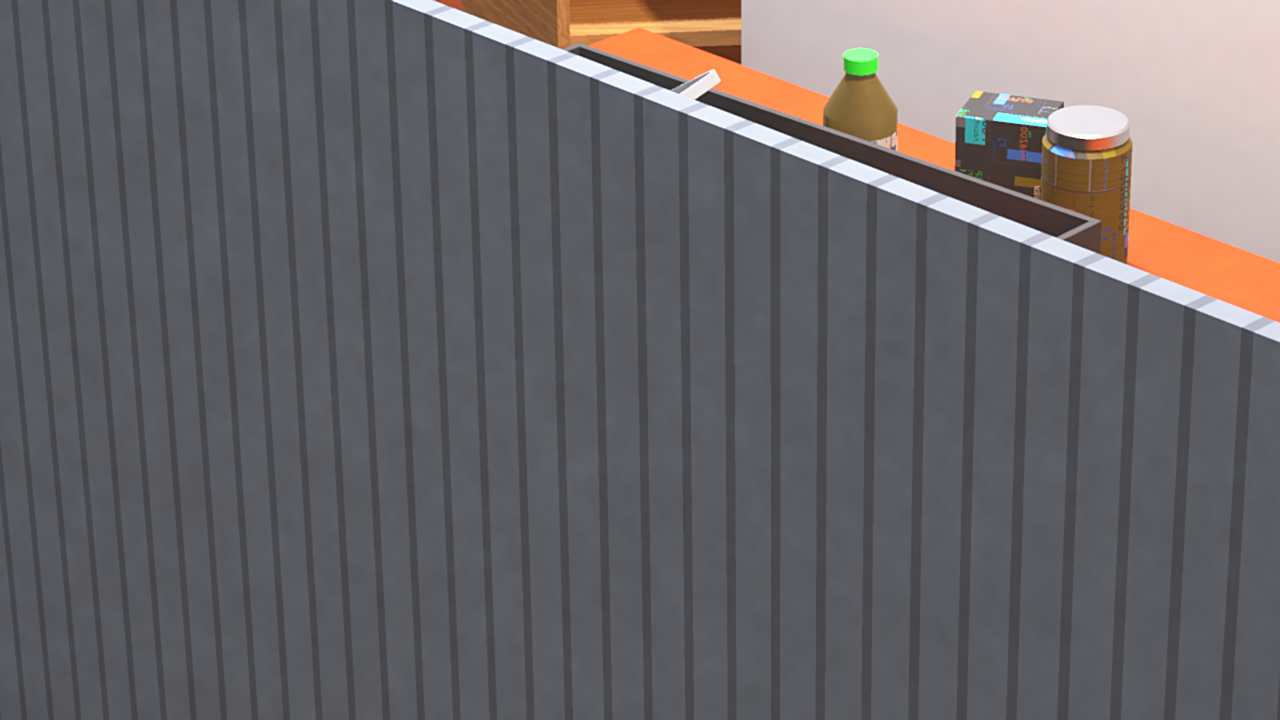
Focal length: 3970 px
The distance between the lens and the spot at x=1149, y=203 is 377 centimetres.
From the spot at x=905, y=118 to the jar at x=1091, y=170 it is 62 centimetres.
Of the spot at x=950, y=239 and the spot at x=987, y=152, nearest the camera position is the spot at x=950, y=239.
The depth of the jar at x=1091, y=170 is 337 centimetres.
